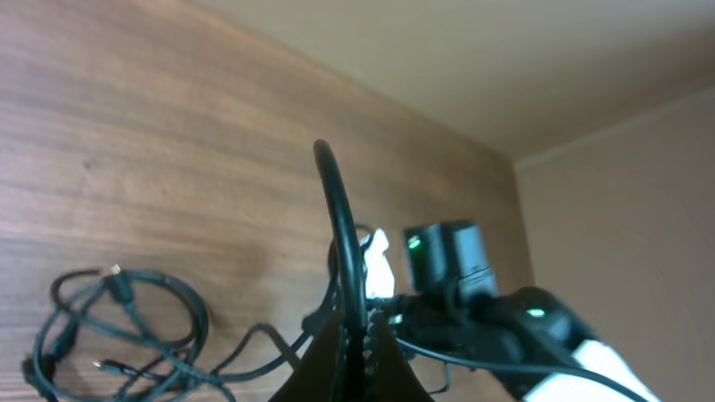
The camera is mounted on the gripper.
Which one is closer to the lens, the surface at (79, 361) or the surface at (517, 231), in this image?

the surface at (79, 361)

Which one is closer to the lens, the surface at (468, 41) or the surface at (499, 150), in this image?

the surface at (468, 41)

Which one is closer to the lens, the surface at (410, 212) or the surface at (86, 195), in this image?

the surface at (86, 195)

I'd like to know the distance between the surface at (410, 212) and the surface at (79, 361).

approximately 54.0 cm

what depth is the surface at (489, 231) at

approximately 86.7 cm

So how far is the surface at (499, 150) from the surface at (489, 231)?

approximately 25.6 cm

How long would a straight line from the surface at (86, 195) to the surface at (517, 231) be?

approximately 91.1 cm

